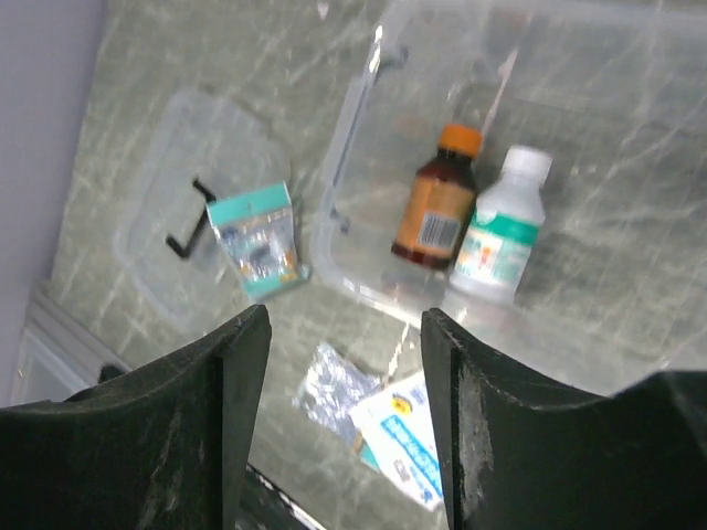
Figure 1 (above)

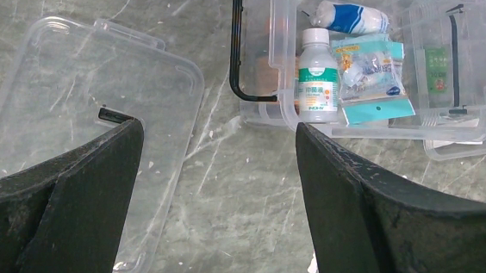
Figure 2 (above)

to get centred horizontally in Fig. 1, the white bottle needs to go left.
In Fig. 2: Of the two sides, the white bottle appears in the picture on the right.
